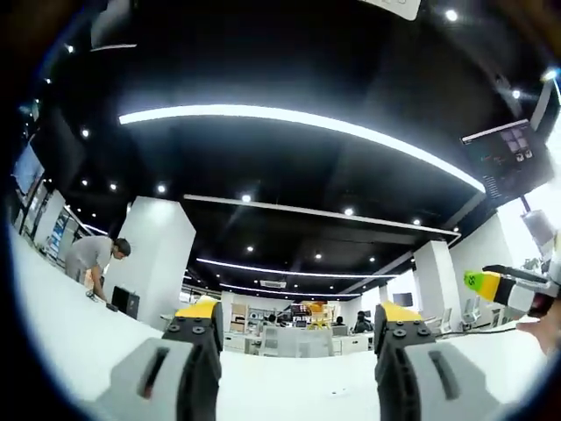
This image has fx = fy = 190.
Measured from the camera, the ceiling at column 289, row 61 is 58 in away.
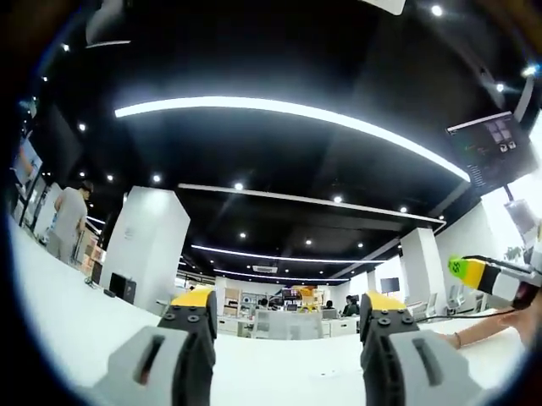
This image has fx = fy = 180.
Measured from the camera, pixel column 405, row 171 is 107 in away.
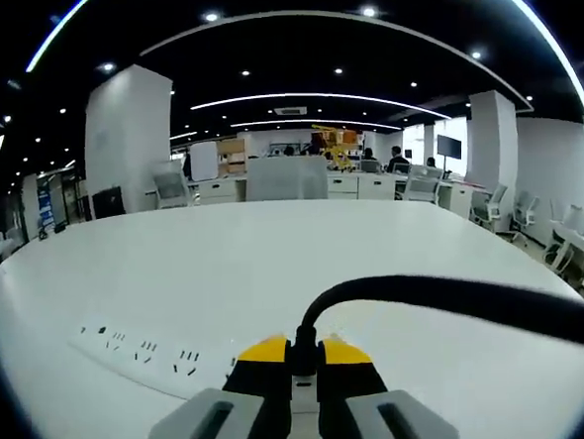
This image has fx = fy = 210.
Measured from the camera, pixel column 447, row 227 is 17 in away.
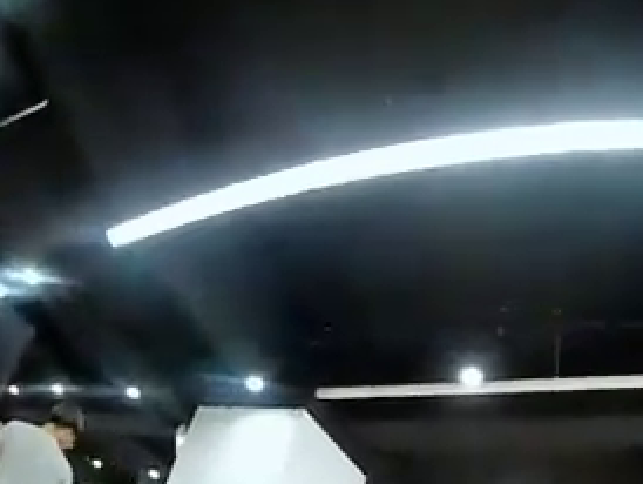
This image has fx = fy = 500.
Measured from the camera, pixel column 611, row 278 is 96 in away.
